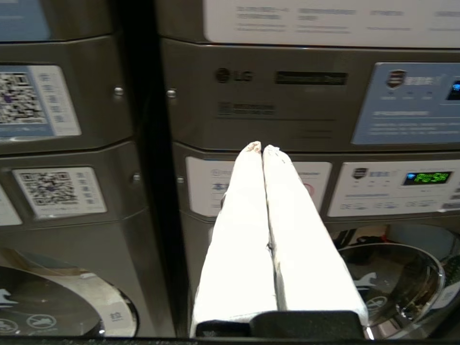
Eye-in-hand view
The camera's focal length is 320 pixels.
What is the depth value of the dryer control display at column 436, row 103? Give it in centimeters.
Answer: 36.7 cm.
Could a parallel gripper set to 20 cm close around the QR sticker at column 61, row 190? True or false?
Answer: true
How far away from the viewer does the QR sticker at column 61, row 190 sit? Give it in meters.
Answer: About 0.431 m.
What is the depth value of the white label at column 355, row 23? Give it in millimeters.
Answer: I'd estimate 305 mm.
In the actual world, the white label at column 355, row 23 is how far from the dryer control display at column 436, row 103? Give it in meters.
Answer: Estimated: 0.149 m.
